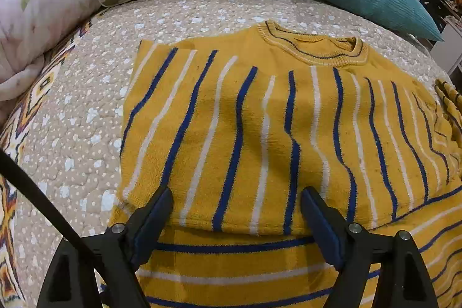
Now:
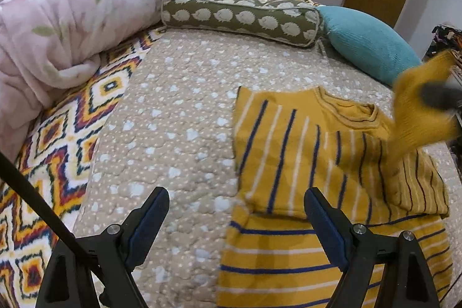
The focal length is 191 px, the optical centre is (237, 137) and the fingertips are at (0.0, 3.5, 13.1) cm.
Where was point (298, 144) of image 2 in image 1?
[213, 100]
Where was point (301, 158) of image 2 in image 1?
[217, 122]
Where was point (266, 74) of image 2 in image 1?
[198, 23]
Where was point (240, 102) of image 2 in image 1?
[138, 59]
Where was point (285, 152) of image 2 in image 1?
[193, 116]
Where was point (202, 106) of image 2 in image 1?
[110, 77]
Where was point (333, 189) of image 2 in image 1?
[279, 173]
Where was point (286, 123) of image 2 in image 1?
[199, 71]
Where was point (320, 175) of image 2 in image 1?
[253, 149]
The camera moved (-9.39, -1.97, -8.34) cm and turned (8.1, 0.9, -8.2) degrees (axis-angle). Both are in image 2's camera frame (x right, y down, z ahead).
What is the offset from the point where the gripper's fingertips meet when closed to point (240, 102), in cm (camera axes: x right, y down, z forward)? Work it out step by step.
In image 1: (138, 59)
Lens distortion: too large to triangulate
Depth by eye: about 25.3 cm
Right of the camera = (x - centre x) * depth / focal length = (240 - 237) * 25.3 / 191 = 0.4 cm
Down from the camera = (y - centre y) * depth / focal length = (102 - 137) * 25.3 / 191 = -4.6 cm
Offset = (right, down, depth) - fingertips = (0.4, -4.6, 25.3) - (0.0, 3.5, 13.1) = (0.4, -8.1, 12.2) cm
Is that point where the fingertips would close? no
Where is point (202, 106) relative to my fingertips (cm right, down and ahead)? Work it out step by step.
In image 1: (110, 77)
Lens distortion: too large to triangulate
Depth by eye: about 27.3 cm
Right of the camera: about -5.1 cm
Down from the camera: about -4.6 cm
Offset = (right, down, depth) - fingertips = (-5.1, -4.6, 27.3) - (0.0, 3.5, 13.1) = (-5.1, -8.1, 14.2) cm
Is that point where the fingertips would close? no
